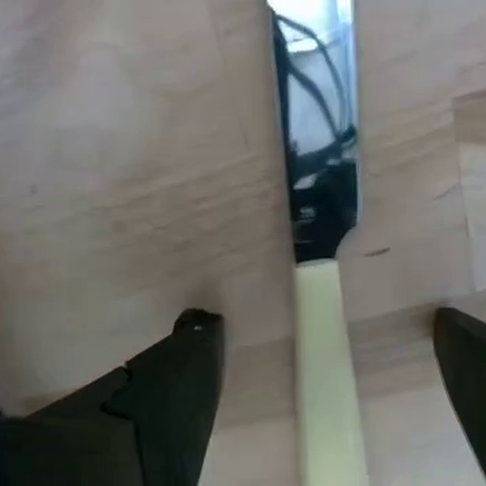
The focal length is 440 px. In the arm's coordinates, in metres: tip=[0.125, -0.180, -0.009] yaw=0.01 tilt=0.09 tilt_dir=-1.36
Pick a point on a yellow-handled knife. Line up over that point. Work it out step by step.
Yellow-handled knife: at (323, 365)
Where the gripper would land: (326, 323)
Error right in the picture ≈ -0.001 m
Error up in the picture ≈ -0.012 m
Picture right, in the arm's axes = (cos(yaw), sin(yaw)) = (cos(0.01), sin(0.01)) = (1.000, 0.010)
Picture up, in the arm's axes = (-sin(yaw), cos(yaw)) = (-0.010, 1.000)
Move = error right · picture right + error up · picture up = -0.001 · (1.000, 0.010) + (-0.012) · (-0.010, 1.000) = (-0.001, -0.012) m
Goal = tip + move = (0.125, -0.180) + (-0.001, -0.012) = (0.124, -0.192) m
Length of the move = √((-0.001)² + (-0.012)²) = 0.012 m
Lined up already (within 0.02 m)? 0.012 < 0.02, so yes
